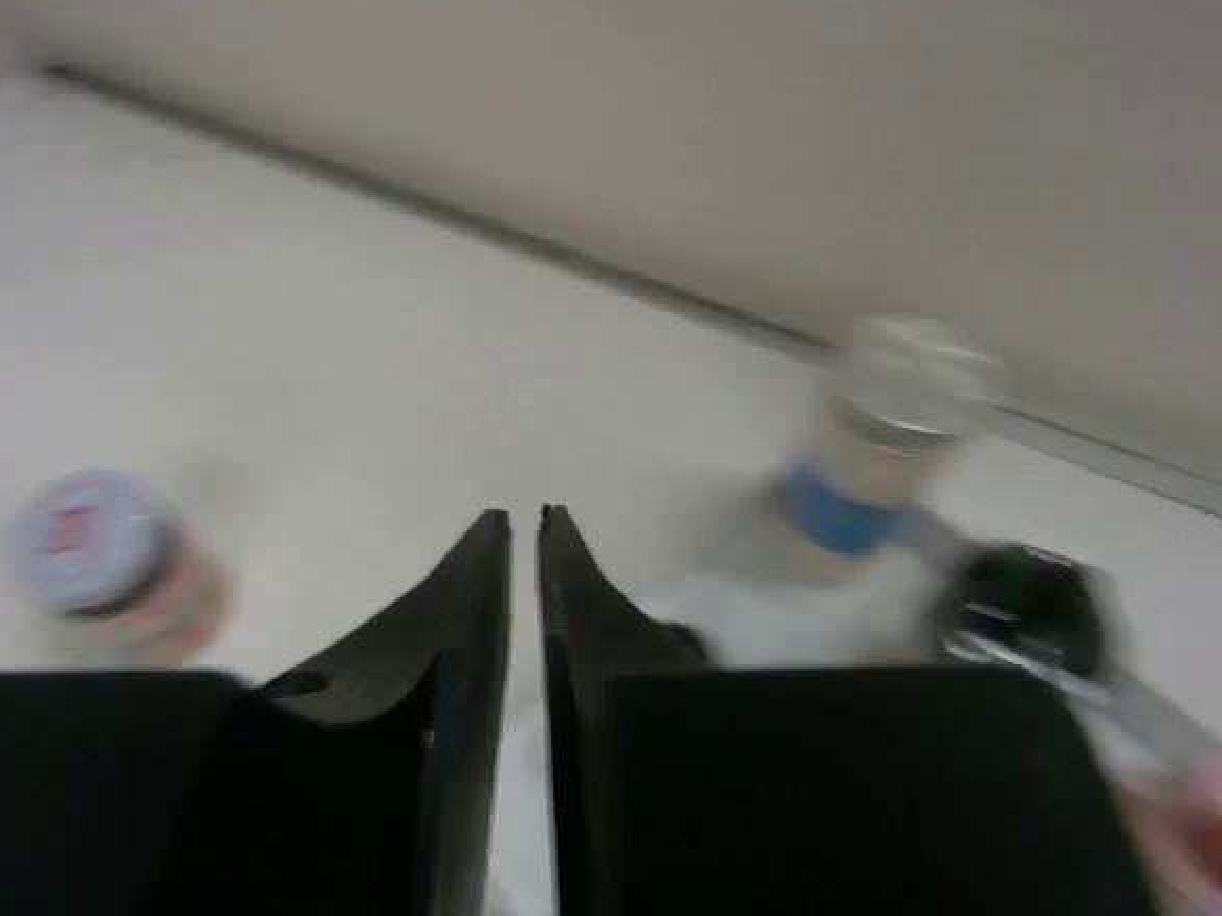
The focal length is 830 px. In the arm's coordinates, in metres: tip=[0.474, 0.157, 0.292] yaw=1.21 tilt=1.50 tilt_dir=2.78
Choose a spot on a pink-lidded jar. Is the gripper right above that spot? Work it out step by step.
Pink-lidded jar: at (105, 558)
Where the gripper would land: (567, 811)
Offset right in the picture ~ -0.186 m
Offset up in the picture ~ 0.080 m
Picture right, in the arm's axes = (cos(yaw), sin(yaw)) = (cos(1.21), sin(1.21)) = (0.353, 0.936)
Picture up, in the arm's axes = (-sin(yaw), cos(yaw)) = (-0.936, 0.353)
Move = offset right * picture right + offset up * picture up = -0.186 * (0.353, 0.936) + 0.080 * (-0.936, 0.353) = (-0.141, -0.146) m
Target = tip + move = (0.474, 0.157) + (-0.141, -0.146) = (0.333, 0.011) m
Length of the move = sqrt((-0.141)**2 + (-0.146)**2) = 0.203 m
Lined up (within 0.02 m)? 0.203 >= 0.02, so no
